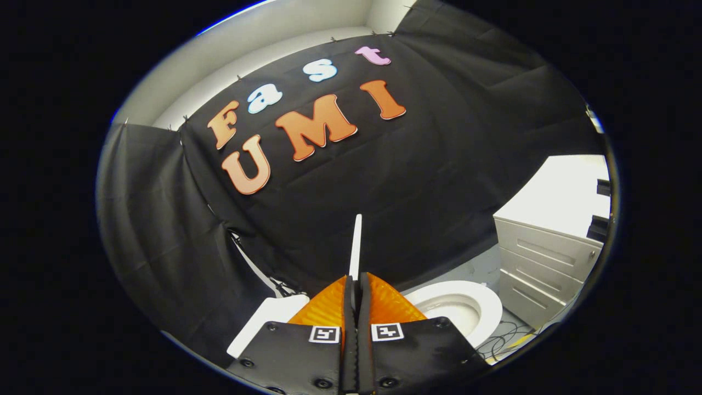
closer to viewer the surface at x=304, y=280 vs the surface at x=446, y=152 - the surface at x=446, y=152
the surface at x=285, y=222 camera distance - 107.6 centimetres
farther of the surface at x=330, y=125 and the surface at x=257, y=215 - the surface at x=257, y=215
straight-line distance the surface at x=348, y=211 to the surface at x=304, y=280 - 78.5 centimetres
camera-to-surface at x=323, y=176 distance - 98.4 centimetres
